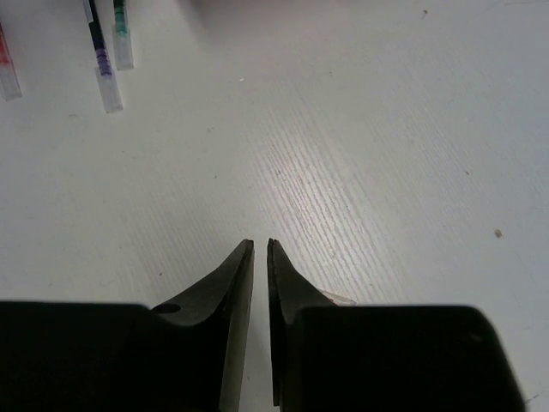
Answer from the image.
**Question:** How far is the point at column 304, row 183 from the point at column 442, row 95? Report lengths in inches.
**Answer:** 5.7 in

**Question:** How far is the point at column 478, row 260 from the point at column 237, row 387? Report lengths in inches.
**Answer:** 9.5 in

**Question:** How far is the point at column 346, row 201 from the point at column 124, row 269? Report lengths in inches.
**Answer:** 7.5 in

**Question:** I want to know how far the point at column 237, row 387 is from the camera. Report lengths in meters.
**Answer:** 0.107 m

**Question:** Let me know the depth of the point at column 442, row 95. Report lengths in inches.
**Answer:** 11.5 in

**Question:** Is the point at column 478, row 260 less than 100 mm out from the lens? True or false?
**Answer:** False

